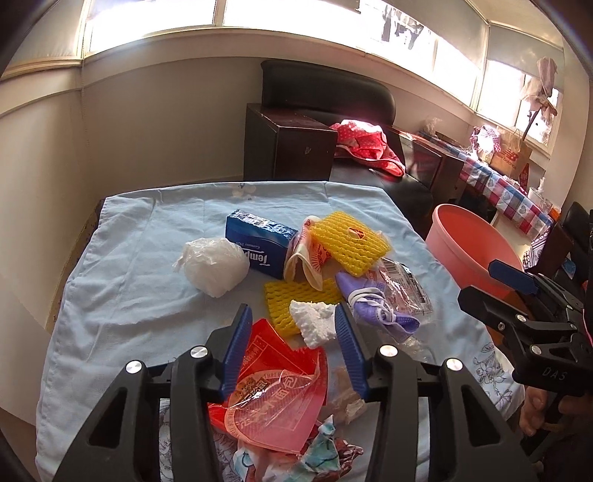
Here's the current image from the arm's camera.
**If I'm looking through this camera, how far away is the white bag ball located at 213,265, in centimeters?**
It's 18.8 centimeters away.

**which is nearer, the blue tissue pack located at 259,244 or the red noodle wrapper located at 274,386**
The nearer one is the red noodle wrapper.

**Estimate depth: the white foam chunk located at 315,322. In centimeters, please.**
13.6 centimeters.

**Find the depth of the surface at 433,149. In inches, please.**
31.7 inches or so.

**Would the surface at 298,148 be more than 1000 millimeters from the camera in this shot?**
no

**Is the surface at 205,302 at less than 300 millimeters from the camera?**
yes

